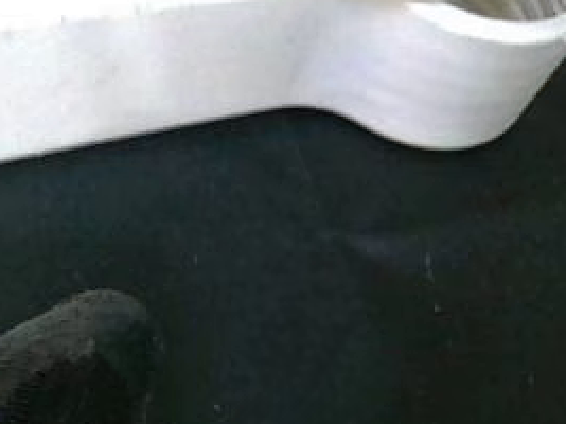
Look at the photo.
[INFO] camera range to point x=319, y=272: 19.0 cm
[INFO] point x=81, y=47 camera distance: 17.0 cm
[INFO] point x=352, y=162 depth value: 20.8 cm
